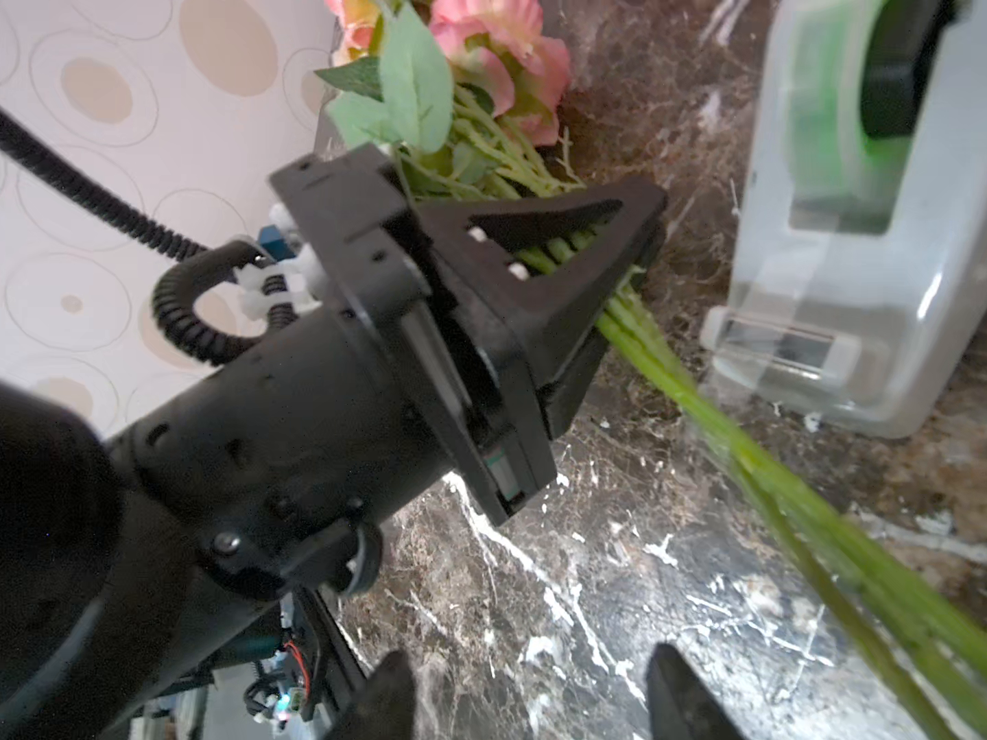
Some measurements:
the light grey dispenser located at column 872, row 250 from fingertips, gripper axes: Right by 3.1 inches / up by 2.8 inches / forward by 2.0 inches
